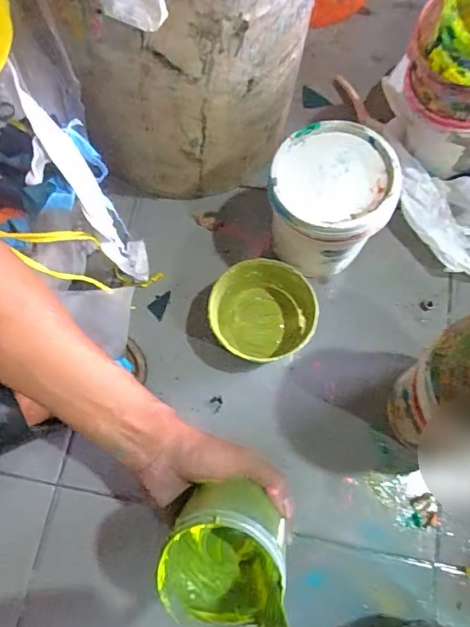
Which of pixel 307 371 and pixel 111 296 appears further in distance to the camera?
pixel 307 371

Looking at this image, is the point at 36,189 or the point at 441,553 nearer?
the point at 36,189

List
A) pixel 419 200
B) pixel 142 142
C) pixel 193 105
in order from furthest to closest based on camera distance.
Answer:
pixel 419 200
pixel 142 142
pixel 193 105

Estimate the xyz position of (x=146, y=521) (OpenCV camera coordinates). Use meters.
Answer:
(-0.094, 0.220, 0.483)

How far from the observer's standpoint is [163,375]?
0.535 metres

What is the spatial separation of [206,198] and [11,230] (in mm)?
269

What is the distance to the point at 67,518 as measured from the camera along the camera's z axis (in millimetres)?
485

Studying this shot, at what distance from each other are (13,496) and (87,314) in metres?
0.221

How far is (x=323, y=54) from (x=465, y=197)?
31.1cm

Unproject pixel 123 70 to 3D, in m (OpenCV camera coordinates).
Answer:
(-0.097, -0.208, 0.411)

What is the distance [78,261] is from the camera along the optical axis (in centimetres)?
43.4

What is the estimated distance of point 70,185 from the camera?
1.244 feet

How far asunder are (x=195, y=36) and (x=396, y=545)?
50.8 centimetres

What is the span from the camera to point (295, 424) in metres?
0.520

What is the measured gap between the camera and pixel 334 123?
0.492m

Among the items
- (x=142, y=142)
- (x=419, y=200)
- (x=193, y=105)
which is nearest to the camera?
(x=193, y=105)

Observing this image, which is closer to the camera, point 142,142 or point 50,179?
point 50,179

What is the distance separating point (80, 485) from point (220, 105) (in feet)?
1.364

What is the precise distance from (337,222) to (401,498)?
29.0 cm

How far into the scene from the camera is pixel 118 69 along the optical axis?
1.350ft

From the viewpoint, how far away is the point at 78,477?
19.61 inches

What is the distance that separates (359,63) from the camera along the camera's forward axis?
700 mm

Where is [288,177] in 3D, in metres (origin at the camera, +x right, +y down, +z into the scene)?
(0.053, -0.134, 0.478)
